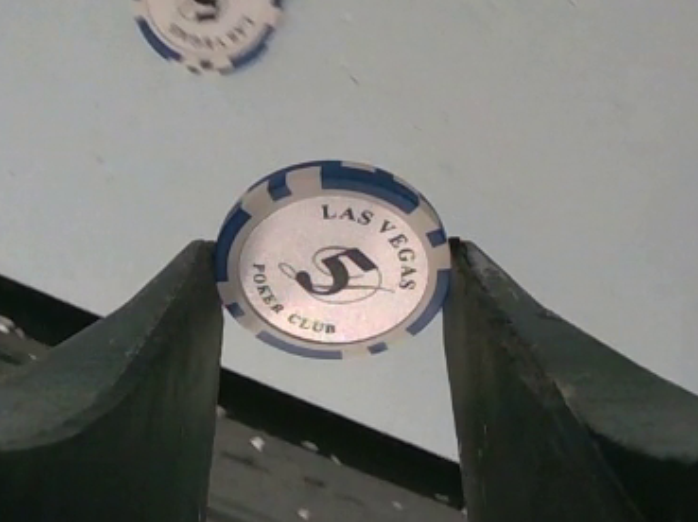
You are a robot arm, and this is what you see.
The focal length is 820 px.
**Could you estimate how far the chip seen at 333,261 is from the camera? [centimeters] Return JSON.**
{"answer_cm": 13.4}

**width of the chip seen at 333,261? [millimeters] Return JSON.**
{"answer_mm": 38}

